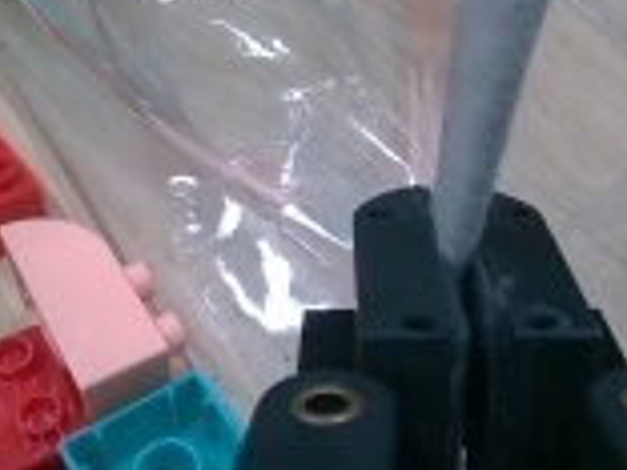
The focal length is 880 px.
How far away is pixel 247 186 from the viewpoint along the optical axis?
0.828 feet

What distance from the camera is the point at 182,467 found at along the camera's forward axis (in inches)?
6.98

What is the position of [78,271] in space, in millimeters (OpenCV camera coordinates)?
(-50, 8, 192)

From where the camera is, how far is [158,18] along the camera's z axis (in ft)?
0.983

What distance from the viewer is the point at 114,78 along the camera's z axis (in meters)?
0.279

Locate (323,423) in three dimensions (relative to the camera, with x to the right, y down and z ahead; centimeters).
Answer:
(0.1, 1.4, 6.7)

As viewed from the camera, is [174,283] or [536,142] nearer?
[174,283]

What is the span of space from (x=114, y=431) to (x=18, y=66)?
0.147 m

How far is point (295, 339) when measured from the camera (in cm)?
22.0

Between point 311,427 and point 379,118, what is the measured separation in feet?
0.705

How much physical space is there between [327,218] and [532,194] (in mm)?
62

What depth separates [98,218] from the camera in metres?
0.242

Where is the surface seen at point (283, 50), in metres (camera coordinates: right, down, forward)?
(-0.010, -0.062, 0.292)

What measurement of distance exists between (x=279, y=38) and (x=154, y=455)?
164 mm

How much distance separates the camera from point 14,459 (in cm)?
17.5

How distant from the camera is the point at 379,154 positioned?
0.264 metres

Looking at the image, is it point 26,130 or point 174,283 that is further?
point 26,130

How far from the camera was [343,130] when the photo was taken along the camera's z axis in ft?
0.884

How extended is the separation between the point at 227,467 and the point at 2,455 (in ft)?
0.145

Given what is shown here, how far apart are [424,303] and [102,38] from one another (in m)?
0.233
